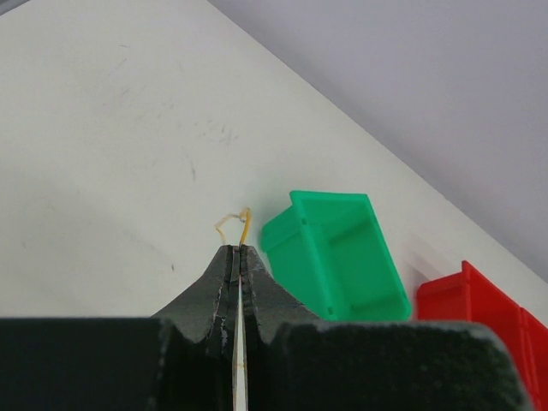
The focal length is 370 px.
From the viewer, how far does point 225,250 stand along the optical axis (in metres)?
0.14

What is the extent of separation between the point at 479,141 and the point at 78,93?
25.15 inches

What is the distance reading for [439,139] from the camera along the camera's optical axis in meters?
0.69

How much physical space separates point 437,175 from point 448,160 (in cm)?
4.0

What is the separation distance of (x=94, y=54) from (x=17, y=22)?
0.08 meters

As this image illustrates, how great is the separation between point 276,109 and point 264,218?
0.20 metres

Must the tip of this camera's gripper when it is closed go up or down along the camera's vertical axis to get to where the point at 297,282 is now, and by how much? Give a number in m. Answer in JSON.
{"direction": "down", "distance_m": 0.060}

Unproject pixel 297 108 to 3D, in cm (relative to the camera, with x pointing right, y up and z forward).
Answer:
(3.7, 15.7, 61.1)

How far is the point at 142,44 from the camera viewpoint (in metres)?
0.48

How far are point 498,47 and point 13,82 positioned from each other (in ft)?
2.08

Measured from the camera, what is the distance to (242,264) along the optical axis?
11.9cm

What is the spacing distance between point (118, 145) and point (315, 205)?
0.737 ft

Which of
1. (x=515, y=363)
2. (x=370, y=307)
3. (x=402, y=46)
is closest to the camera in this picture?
(x=370, y=307)

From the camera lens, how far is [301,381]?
0.101 ft

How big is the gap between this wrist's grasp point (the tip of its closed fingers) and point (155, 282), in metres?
0.22

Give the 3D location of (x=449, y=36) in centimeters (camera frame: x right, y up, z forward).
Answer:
(25.9, 25.0, 57.0)

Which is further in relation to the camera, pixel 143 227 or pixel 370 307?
pixel 370 307

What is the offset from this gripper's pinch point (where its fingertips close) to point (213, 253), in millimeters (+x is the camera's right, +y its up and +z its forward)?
(-51, -31, 244)

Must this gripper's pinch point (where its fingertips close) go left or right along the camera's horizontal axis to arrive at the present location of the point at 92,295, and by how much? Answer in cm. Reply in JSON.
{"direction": "left", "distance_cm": 14.2}

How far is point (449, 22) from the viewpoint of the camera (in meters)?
0.56

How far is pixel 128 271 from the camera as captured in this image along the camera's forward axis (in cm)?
33.2

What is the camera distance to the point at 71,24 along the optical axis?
1.408 ft

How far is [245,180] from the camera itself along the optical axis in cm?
46.9

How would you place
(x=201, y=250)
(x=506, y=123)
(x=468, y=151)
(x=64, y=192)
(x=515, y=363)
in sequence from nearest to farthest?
(x=64, y=192) → (x=201, y=250) → (x=515, y=363) → (x=506, y=123) → (x=468, y=151)

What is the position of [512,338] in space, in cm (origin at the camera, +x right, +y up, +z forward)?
(31.9, -17.9, 51.8)

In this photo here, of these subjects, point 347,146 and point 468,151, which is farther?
point 468,151
